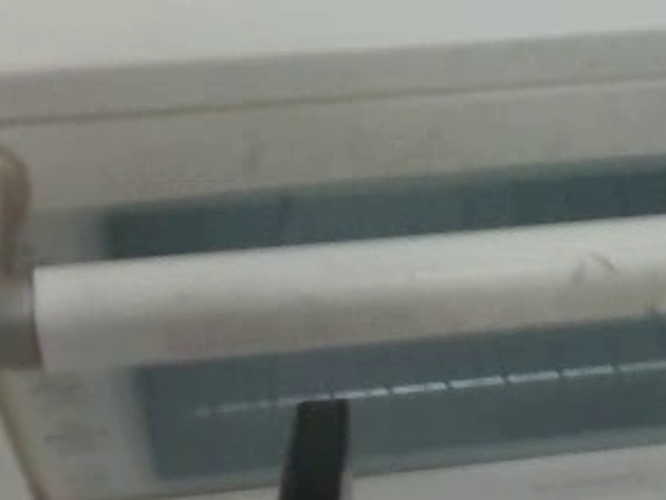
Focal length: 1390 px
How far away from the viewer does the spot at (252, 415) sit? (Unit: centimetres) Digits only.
49.5

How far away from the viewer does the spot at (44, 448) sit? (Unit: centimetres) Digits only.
46.3

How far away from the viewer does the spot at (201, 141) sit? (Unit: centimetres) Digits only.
32.8

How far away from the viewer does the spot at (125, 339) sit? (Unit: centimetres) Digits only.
29.7

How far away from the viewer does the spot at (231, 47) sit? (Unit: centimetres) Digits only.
31.0

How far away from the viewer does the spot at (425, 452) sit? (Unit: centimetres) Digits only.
50.9

